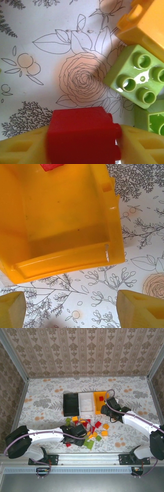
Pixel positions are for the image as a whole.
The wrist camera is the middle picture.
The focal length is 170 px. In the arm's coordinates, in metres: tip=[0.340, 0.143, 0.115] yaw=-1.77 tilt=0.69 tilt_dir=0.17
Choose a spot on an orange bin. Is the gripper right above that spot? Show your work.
Orange bin: at (59, 257)
Spot straight below the gripper: (95, 282)
Gap right in the image ≈ -0.027 m
Gap up in the image ≈ 0.028 m
Image right, in the arm's axes = (cos(yaw), sin(yaw)) = (cos(-1.77), sin(-1.77)) = (-0.198, -0.980)
Image up, in the arm's axes = (-sin(yaw), cos(yaw)) = (0.980, -0.198)
Move = gap right × image right + gap up × image up = -0.027 × (-0.198, -0.980) + 0.028 × (0.980, -0.198) = (0.033, 0.021) m
New position = tip + move = (0.340, 0.143) + (0.033, 0.021) = (0.373, 0.164) m
Length of the move = √(0.033² + 0.021²) = 0.039 m
Lined up (within 0.02 m)? 0.039 ≥ 0.02, so no
